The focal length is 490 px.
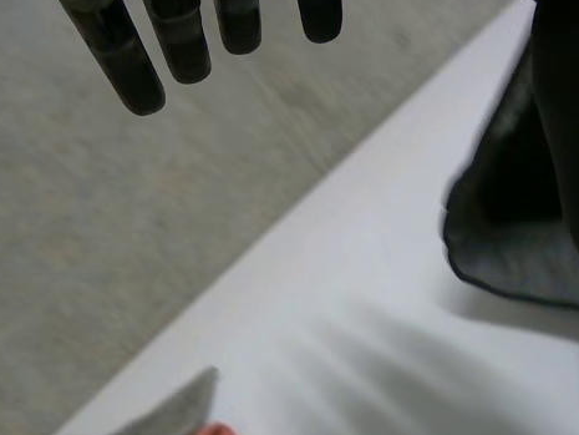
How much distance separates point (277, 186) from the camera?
2.116 ft

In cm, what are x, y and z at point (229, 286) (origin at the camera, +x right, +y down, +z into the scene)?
(-6.9, 8.0, 57.9)

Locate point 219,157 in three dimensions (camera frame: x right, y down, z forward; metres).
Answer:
(-0.085, -0.074, 0.616)

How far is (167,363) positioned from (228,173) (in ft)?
0.772

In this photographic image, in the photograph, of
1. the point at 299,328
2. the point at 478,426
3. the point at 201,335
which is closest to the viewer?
the point at 478,426

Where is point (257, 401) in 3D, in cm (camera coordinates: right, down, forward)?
(-2.2, 12.9, 34.4)

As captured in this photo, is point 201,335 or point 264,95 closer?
point 201,335

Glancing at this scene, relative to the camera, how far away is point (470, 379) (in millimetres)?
234

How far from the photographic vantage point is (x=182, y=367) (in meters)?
0.481

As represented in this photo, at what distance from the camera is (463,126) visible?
1.582 ft

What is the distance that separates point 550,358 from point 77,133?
0.518 m

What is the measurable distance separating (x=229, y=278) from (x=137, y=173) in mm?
163

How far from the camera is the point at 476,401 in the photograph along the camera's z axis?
22.2cm

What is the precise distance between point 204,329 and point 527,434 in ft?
1.236

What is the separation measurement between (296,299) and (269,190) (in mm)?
241

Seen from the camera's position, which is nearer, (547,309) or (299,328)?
(547,309)

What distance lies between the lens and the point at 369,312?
13.38 inches

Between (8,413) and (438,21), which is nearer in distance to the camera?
(8,413)

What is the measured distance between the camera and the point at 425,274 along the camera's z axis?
329 mm

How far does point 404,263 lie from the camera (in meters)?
0.358

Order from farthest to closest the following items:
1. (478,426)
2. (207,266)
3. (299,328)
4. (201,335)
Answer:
(207,266), (201,335), (299,328), (478,426)

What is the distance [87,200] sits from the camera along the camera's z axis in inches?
22.40

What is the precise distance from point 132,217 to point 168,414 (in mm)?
265
